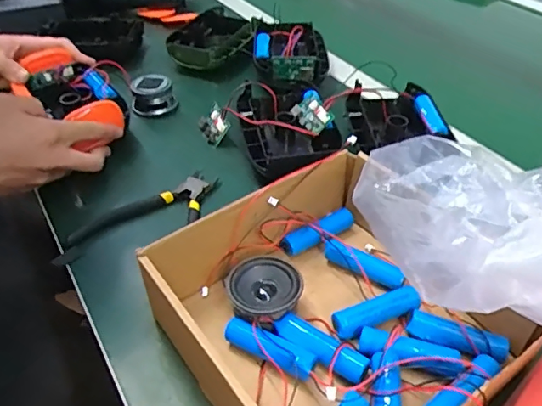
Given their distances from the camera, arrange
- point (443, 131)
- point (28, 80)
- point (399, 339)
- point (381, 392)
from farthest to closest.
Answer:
point (28, 80)
point (443, 131)
point (399, 339)
point (381, 392)

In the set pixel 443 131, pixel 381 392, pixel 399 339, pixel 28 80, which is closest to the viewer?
pixel 381 392

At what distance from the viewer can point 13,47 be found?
59.9cm

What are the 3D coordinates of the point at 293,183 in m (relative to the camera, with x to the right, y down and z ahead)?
(0.018, -0.016, 0.411)

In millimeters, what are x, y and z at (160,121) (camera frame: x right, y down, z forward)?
(-134, -99, 611)

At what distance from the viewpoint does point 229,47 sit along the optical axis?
677 millimetres

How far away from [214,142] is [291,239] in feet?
0.636

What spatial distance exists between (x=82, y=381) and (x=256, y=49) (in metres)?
0.453

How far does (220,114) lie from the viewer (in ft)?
1.855

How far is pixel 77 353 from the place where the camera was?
0.521 metres

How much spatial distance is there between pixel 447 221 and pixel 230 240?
175 millimetres

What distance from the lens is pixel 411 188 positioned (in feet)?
1.045

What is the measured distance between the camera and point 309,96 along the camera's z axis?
1.800ft

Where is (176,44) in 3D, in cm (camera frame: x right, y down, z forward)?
(-12.7, -21.3, 67.5)

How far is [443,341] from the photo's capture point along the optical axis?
1.157ft

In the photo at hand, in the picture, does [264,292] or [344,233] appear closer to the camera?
[264,292]

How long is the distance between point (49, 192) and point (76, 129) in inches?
2.97

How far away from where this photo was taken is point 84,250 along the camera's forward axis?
1.488 ft

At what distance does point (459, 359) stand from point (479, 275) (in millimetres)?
150

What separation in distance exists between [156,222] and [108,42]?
36.3cm

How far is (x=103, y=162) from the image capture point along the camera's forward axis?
52.7 centimetres

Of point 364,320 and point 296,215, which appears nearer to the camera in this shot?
point 364,320
